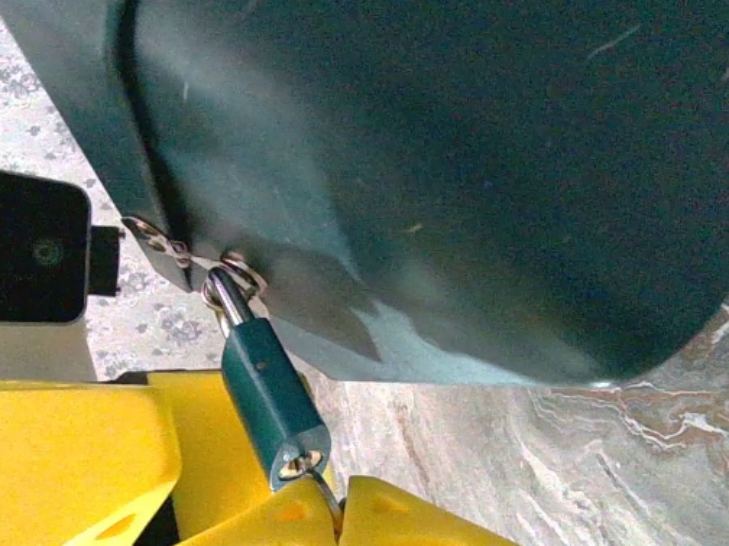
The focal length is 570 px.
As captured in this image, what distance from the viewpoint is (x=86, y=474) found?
0.256ft

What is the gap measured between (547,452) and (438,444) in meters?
0.098

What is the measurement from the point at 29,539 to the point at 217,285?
1.94 inches

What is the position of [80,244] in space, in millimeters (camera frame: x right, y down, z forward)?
(-86, -9, 166)

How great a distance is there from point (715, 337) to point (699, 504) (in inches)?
1.53

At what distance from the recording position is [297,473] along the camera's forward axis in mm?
91

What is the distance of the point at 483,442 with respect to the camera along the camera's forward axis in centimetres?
23.6

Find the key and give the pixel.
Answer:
(320, 483)

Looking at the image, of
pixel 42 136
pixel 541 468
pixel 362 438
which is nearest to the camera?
pixel 541 468

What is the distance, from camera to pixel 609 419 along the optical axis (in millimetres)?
161

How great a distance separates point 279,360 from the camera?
0.310ft

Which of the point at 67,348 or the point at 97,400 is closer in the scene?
the point at 97,400

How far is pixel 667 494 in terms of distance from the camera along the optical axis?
13.9cm

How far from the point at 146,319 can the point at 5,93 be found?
313mm

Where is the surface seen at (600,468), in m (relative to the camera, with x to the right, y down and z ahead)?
(0.068, 0.057, 0.164)

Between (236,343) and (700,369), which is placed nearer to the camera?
(236,343)

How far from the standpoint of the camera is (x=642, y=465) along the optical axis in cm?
14.8

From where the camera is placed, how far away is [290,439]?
87 mm
